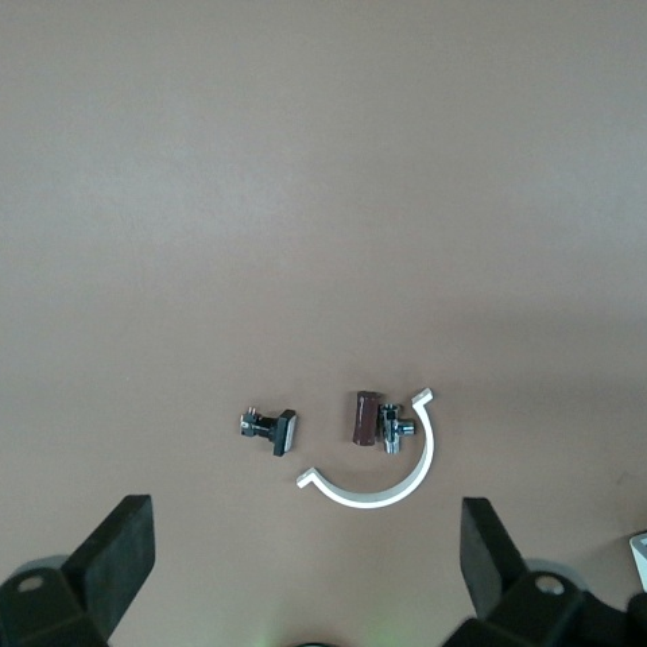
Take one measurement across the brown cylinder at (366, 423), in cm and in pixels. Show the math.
Actual span ≈ 6.4 cm
Edge pixels: (364, 445), (369, 393)
Span in the image = √((369 − 364)² + (445 − 393)²) = 52 px
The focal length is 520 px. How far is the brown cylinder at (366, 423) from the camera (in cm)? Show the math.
Distance = focal length × actual span ÷ span in the image = 520 × 6.4 ÷ 52 = 64.0 cm
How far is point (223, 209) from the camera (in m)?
0.612
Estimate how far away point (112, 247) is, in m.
0.622
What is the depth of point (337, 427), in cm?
65.0
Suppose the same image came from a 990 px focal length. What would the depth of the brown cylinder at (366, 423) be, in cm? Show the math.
Distance = focal length × actual span ÷ span in the image = 990 × 6.4 ÷ 52 = 121.8 cm
